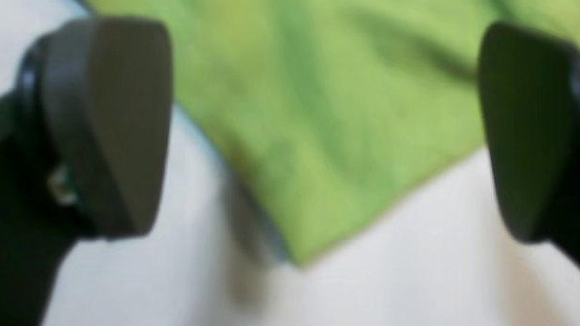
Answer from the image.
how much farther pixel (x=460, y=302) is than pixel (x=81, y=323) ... 1.2 in
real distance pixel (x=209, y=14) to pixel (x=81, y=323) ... 3.7 in
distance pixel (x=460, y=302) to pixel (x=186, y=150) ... 4.3 in
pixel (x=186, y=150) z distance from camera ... 6.1 in
